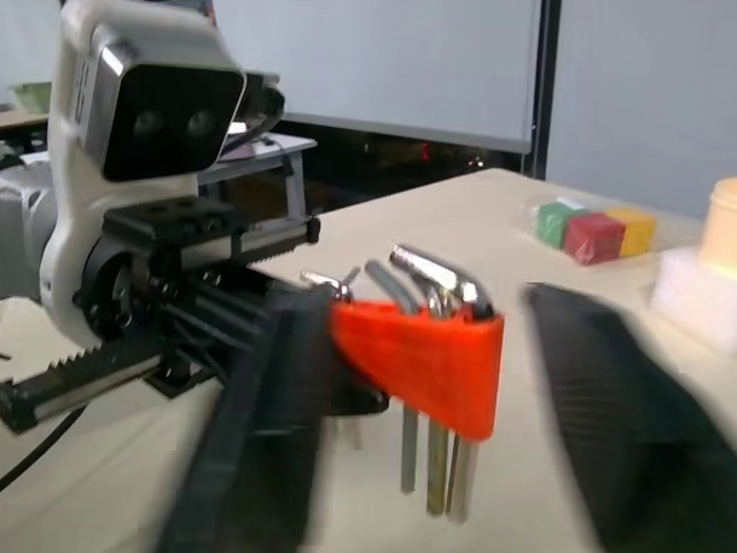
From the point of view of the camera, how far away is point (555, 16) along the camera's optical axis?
32.60 inches

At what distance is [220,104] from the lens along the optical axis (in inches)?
5.85

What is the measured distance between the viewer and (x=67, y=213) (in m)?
0.15

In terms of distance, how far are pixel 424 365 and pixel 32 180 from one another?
0.591ft

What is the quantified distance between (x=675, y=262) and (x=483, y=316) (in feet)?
1.13

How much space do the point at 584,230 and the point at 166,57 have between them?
43.7 centimetres

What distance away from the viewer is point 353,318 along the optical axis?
112 mm

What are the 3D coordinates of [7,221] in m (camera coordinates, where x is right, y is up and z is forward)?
(-0.140, 0.021, 0.181)

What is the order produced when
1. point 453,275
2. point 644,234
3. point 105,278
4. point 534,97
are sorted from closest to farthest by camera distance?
point 453,275 → point 105,278 → point 644,234 → point 534,97

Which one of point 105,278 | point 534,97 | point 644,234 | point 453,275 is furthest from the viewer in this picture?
point 534,97

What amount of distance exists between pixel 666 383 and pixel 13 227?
0.705ft

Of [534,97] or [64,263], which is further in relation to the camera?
[534,97]

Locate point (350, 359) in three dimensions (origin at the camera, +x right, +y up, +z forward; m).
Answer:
(-0.004, -0.020, 0.117)

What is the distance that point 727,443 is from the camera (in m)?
0.06

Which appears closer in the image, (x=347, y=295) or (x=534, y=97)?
(x=347, y=295)

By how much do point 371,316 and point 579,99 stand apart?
89.2cm

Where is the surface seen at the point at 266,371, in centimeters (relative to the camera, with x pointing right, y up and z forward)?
(-1.5, -1.4, 7.0)

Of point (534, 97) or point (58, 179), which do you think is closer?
point (58, 179)

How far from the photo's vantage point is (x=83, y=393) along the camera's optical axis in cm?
13.3

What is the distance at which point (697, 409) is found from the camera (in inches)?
2.65

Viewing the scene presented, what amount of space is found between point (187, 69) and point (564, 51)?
87.8 cm

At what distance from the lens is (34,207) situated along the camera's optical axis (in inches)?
6.97

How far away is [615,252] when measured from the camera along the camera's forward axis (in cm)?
47.5
